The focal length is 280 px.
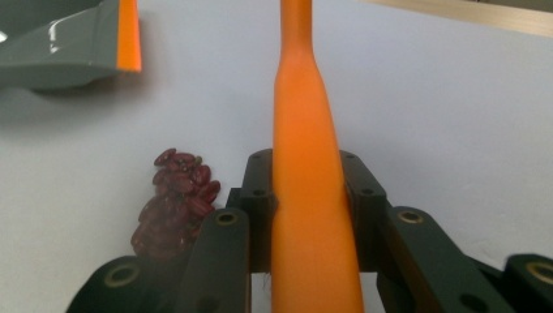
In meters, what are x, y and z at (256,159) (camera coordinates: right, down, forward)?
(-0.007, 0.002, 0.105)

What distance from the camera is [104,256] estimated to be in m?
0.150

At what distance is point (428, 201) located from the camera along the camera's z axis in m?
0.155

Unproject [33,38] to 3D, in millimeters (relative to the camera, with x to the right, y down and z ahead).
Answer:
(-274, -133, 318)

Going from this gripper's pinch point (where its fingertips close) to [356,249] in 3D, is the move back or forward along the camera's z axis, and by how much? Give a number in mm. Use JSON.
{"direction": "back", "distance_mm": 33}

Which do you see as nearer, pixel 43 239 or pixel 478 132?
pixel 43 239

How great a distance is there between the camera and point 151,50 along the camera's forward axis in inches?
11.42

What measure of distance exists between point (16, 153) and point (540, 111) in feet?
1.222

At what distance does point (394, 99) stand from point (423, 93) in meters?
0.023

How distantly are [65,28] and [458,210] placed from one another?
16.77 inches

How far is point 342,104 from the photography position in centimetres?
21.2

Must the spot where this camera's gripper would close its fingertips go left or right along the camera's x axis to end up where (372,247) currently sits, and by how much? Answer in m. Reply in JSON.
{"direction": "right", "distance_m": 0.018}

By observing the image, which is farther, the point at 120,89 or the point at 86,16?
the point at 86,16

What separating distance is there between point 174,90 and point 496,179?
23.8 cm

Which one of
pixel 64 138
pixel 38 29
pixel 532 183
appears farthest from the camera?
pixel 38 29

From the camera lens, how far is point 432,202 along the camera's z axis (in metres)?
0.155

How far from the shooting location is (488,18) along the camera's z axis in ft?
1.018

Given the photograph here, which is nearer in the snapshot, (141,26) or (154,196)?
(154,196)

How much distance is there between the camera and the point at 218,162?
0.610ft

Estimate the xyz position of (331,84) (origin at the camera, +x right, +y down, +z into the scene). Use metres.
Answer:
(0.045, -0.058, 0.229)

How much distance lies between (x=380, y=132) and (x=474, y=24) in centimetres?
17.9

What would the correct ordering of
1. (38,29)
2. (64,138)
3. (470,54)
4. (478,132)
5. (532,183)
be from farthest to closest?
(38,29), (470,54), (64,138), (478,132), (532,183)

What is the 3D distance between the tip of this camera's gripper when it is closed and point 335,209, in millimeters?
36

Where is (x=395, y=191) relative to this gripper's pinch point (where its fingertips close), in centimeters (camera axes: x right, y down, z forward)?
(5.9, 1.4, 4.9)

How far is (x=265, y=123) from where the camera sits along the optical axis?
20.6 cm

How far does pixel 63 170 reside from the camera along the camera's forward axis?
0.193 metres

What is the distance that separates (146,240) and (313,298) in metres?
0.118
